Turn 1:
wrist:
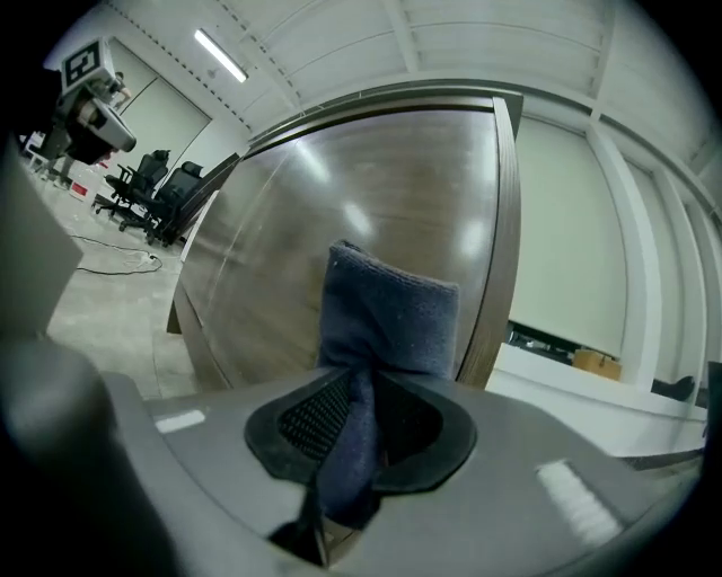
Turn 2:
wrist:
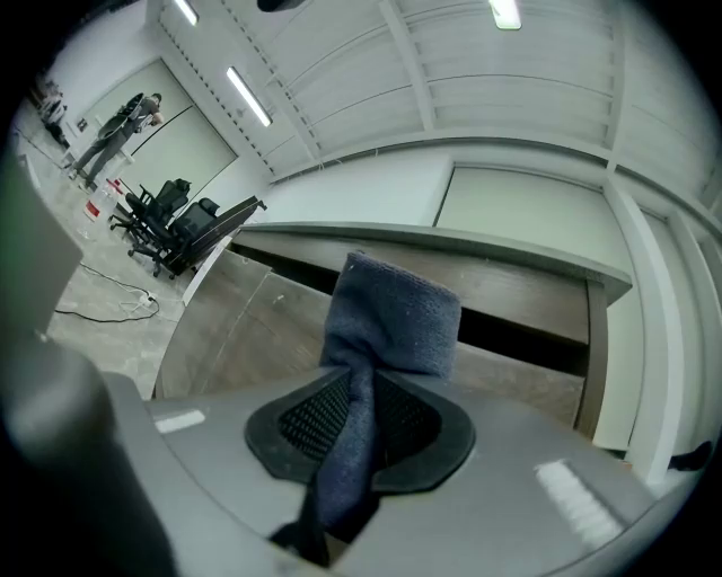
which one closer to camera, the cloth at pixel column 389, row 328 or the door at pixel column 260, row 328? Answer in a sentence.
The cloth is the nearer one.

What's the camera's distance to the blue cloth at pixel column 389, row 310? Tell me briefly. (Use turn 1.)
Somewhere near 9.1 centimetres.

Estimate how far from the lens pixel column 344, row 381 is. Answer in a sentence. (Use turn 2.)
It's about 9.1 centimetres away.

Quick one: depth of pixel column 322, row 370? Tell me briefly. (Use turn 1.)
Depth: 9.1 centimetres.

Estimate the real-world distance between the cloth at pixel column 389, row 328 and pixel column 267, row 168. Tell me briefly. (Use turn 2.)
Close to 440.7 centimetres.

